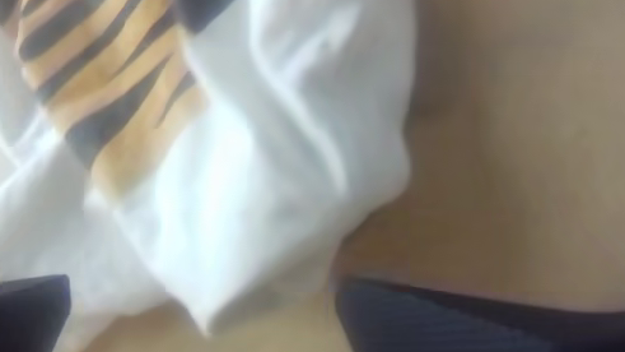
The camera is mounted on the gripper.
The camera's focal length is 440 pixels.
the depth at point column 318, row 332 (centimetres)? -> 19.8cm
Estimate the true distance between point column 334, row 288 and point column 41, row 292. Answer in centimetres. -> 13.7cm
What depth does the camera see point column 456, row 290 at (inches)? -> 7.2in
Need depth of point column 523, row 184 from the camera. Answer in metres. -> 0.173m
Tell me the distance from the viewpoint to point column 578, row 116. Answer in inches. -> 6.5in
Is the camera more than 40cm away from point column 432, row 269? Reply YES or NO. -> NO
